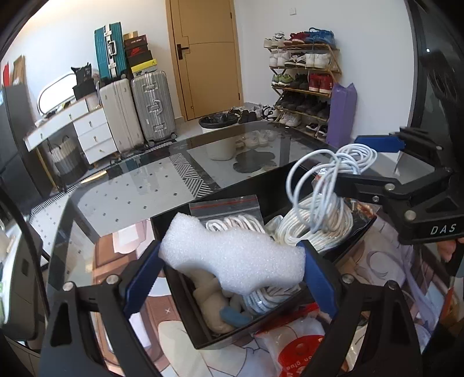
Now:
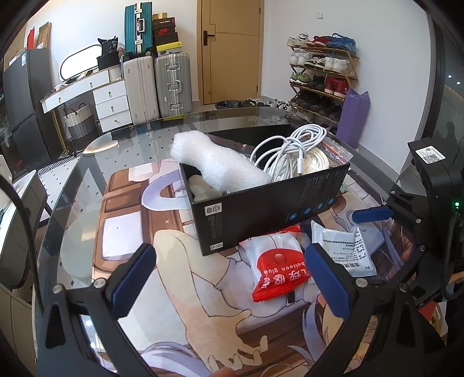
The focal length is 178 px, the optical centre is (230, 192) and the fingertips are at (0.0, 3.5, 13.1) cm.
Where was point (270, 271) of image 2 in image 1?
[292, 366]
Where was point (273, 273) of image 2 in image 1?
[295, 367]
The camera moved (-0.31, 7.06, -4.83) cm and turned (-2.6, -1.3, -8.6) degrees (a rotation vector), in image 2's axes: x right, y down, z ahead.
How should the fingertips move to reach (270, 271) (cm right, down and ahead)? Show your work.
Match in image 1: (292, 366)
Lens distortion: too large to triangulate
Depth: about 13.4 cm
Right of the camera: about 3.2 cm
Down from the camera: about 6.5 cm
From the fingertips = (right, down, depth) - fingertips = (3.2, 6.5, 13.4) - (0.0, 3.5, 13.1) = (3.2, 3.0, 0.3) cm
Between the fingers? no
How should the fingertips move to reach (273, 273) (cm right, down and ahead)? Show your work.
Match in image 1: (295, 367)
Lens distortion: too large to triangulate
Depth: about 13.2 cm
Right of the camera: about 3.4 cm
Down from the camera: about 6.6 cm
From the fingertips = (right, down, depth) - fingertips = (3.4, 6.6, 13.2) - (0.0, 3.5, 13.1) = (3.4, 3.1, 0.1) cm
Between the fingers? no
